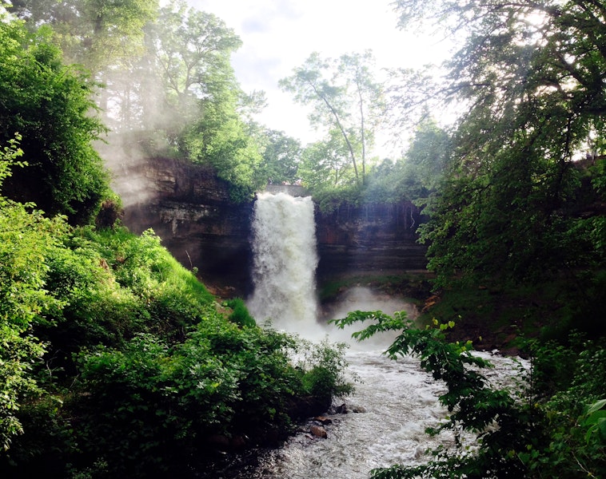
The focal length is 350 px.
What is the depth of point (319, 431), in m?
6.844
